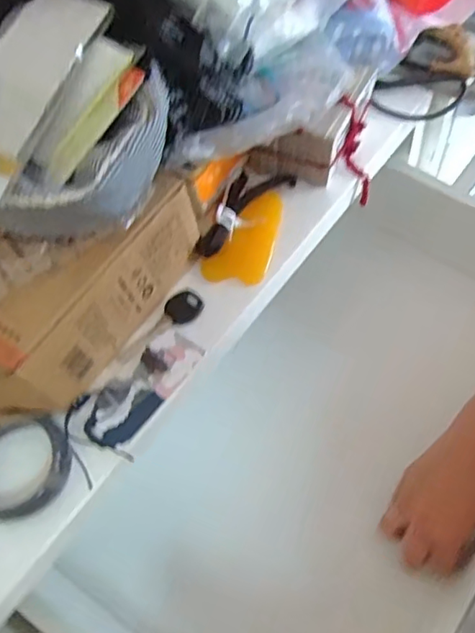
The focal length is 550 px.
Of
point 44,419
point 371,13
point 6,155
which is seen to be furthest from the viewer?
point 371,13

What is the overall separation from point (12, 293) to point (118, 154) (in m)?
0.108

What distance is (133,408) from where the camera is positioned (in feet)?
1.301

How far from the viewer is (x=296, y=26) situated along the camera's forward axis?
403 millimetres

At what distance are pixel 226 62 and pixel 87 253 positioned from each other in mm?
153

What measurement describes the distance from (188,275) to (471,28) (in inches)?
14.64

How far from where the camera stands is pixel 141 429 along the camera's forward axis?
38.8 centimetres

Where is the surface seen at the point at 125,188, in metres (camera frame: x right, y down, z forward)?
(-0.062, -0.071, 0.333)

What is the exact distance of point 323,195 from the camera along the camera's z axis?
1.555 ft

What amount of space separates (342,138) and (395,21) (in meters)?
0.099

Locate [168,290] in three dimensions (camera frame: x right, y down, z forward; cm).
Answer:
(-5.0, -1.8, 42.9)

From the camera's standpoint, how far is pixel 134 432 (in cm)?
38.7

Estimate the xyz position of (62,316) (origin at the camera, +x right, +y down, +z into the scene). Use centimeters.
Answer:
(-10.5, 0.2, 35.4)

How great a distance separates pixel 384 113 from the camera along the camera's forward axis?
0.495m

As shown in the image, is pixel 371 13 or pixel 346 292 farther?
pixel 346 292

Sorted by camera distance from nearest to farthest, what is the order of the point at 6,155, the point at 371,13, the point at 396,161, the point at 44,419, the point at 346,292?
the point at 6,155, the point at 44,419, the point at 371,13, the point at 396,161, the point at 346,292

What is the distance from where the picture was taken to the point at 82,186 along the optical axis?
319 mm

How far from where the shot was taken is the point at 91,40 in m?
0.343

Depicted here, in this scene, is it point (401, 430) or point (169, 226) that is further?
point (401, 430)

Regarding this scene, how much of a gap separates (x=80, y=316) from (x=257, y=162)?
0.690 feet

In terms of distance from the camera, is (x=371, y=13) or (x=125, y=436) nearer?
(x=125, y=436)

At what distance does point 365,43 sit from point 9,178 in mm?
293

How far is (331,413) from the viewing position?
2.051 ft
